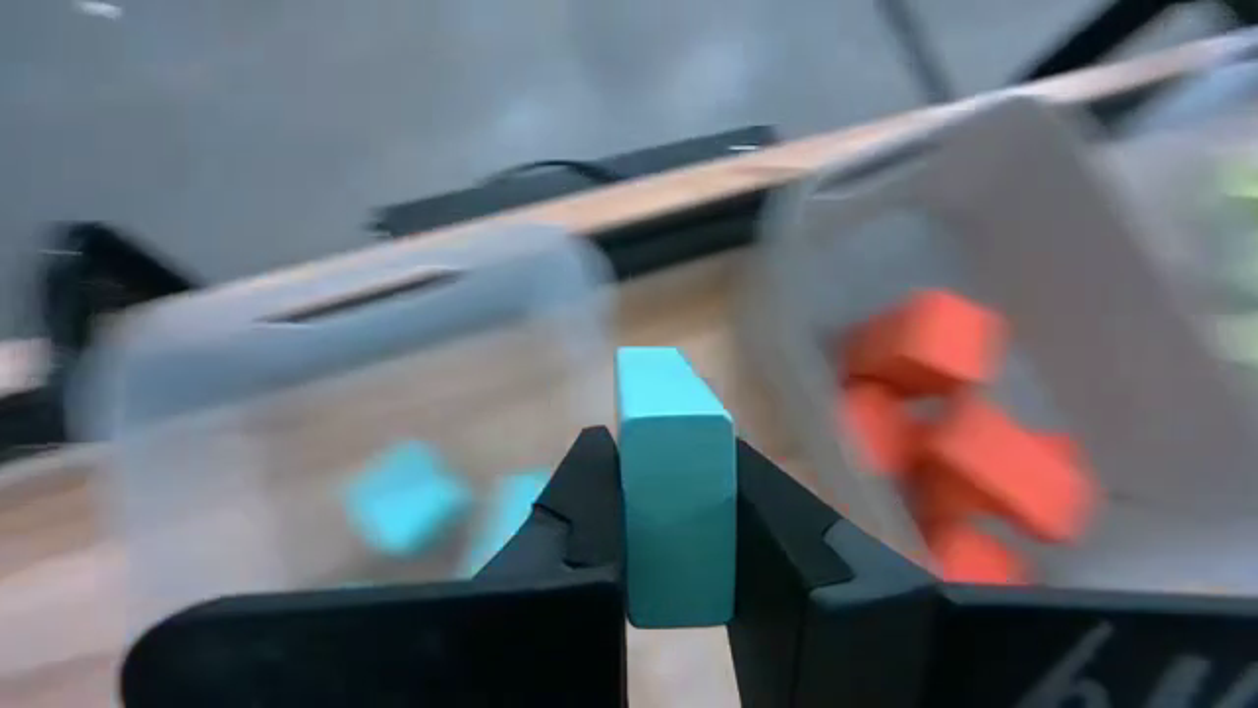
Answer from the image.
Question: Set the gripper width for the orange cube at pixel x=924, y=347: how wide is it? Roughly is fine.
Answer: 0.04 meters

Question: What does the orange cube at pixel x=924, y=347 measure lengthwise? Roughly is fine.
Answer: 0.06 meters

